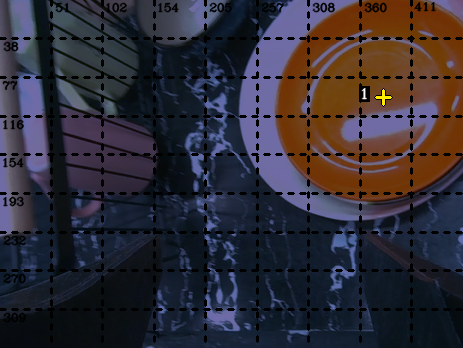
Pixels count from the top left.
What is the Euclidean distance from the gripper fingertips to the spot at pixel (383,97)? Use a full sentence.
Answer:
The gap between the jaw tips and the spot at pixel (383,97) is about 173 millimetres.
